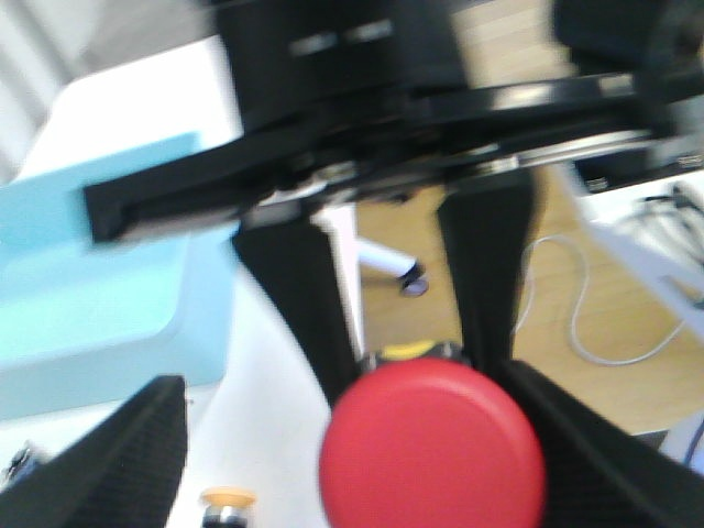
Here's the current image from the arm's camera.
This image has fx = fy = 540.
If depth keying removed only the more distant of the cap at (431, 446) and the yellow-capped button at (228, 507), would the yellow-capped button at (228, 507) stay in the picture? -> no
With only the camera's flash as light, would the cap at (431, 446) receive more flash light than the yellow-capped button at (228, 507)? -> yes
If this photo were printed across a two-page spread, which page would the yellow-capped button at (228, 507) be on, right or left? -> left
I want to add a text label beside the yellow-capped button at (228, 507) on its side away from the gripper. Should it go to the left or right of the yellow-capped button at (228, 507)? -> left
